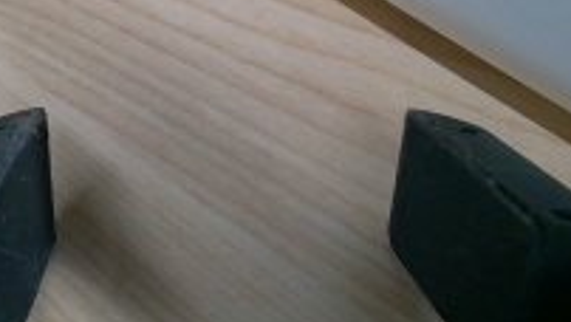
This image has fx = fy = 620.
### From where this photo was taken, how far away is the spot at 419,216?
9.2cm.

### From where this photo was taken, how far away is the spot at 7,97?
11.1cm.

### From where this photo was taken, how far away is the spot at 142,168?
10.9cm.

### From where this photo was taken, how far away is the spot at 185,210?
10.7cm.

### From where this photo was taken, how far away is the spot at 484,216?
7.8cm.

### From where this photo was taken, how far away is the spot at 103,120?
11.2cm.

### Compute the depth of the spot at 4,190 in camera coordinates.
6.6cm.

